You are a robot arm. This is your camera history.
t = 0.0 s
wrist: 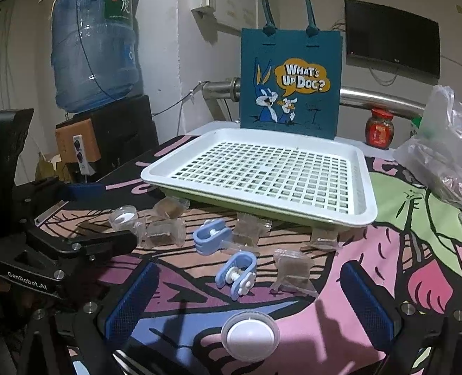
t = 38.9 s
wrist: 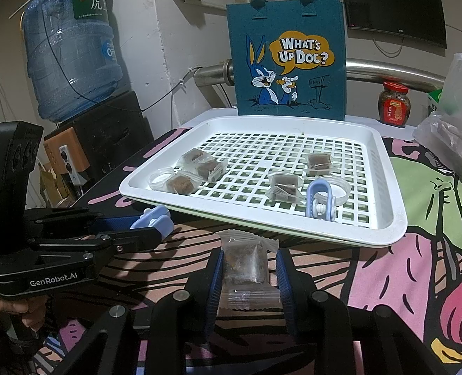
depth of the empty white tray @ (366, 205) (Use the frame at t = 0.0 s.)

Around 20.3 centimeters

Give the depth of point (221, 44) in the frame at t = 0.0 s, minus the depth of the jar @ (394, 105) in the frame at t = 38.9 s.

34.3 centimeters

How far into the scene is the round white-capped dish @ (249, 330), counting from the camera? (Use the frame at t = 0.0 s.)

Around 13.4 centimeters

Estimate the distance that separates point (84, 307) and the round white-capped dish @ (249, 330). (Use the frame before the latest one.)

Around 11.7 centimeters

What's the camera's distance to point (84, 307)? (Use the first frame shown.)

Around 6.3 centimeters

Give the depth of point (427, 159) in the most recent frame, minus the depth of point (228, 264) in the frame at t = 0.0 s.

7.4 centimeters

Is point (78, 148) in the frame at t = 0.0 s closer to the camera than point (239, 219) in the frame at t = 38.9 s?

No

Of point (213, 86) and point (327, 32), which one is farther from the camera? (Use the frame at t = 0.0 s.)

Point (213, 86)

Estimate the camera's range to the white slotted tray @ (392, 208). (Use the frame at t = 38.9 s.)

Around 14.4 centimeters

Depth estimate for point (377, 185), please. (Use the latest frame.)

Around 19.9 centimeters

